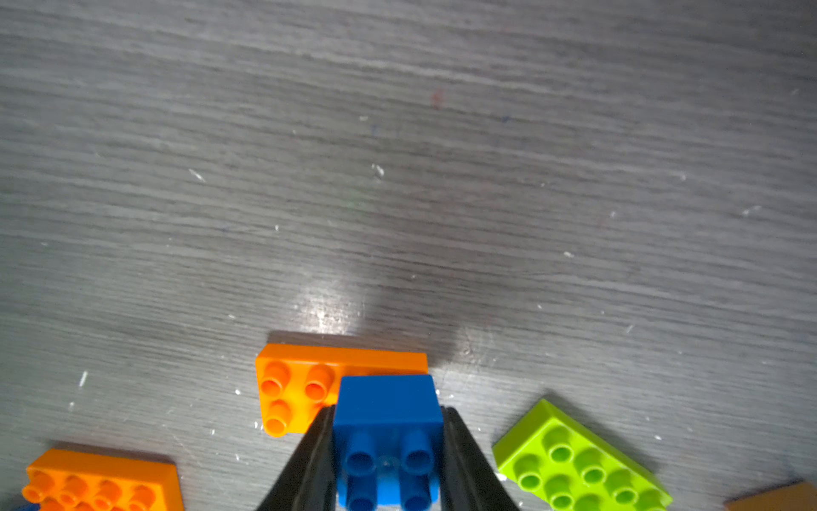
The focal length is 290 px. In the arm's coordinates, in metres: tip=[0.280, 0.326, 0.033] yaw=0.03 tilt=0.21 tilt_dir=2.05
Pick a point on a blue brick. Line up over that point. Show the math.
Blue brick: pixel (387, 428)
Going straight down, the gripper lands at: (398, 420)
Error right in the picture ≈ -0.002 m
Error up in the picture ≈ 0.007 m (measured in the arm's xy plane; from this camera angle, the point appears below the landing spot)
Picture right, in the arm's axes = (cos(yaw), sin(yaw)) = (cos(0.03), sin(0.03)) = (1.000, 0.030)
Picture up, in the arm's axes = (-sin(yaw), cos(yaw)) = (-0.030, 1.000)
Move = error right × picture right + error up × picture up = -0.002 × (1.000, 0.030) + 0.007 × (-0.030, 1.000) = (-0.002, 0.007) m
Target = tip + move = (0.280, 0.326) + (-0.002, 0.007) = (0.278, 0.333) m
Length of the move = √((-0.002)² + 0.007²) = 0.007 m
Lined up to begin with (within 0.02 m)? 0.007 < 0.02, so yes
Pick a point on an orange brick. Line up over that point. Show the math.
Orange brick: pixel (299, 373)
Going straight down, the gripper lands at: (398, 420)
Error right in the picture ≈ -0.037 m
Error up in the picture ≈ 0.007 m
Picture right, in the arm's axes = (cos(yaw), sin(yaw)) = (cos(0.03), sin(0.03)) = (1.000, 0.030)
Picture up, in the arm's axes = (-sin(yaw), cos(yaw)) = (-0.030, 1.000)
Move = error right × picture right + error up × picture up = -0.037 × (1.000, 0.030) + 0.007 × (-0.030, 1.000) = (-0.037, 0.006) m
Target = tip + move = (0.280, 0.326) + (-0.037, 0.006) = (0.243, 0.332) m
Length of the move = √((-0.037)² + 0.006²) = 0.037 m
Lined up to begin with (within 0.02 m)? 0.037 ≥ 0.02, so no
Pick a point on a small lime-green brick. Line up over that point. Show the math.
Small lime-green brick: pixel (554, 458)
Going straight down, the gripper lands at: (398, 420)
Error right in the picture ≈ 0.056 m
Error up in the picture ≈ -0.019 m
Picture right, in the arm's axes = (cos(yaw), sin(yaw)) = (cos(0.03), sin(0.03)) = (1.000, 0.030)
Picture up, in the arm's axes = (-sin(yaw), cos(yaw)) = (-0.030, 1.000)
Move = error right × picture right + error up × picture up = 0.056 × (1.000, 0.030) + (-0.019) × (-0.030, 1.000) = (0.057, -0.017) m
Target = tip + move = (0.280, 0.326) + (0.057, -0.017) = (0.337, 0.309) m
Length of the move = √(0.057² + (-0.017)²) = 0.059 m
Lined up to begin with (within 0.02 m)? 0.059 ≥ 0.02, so no
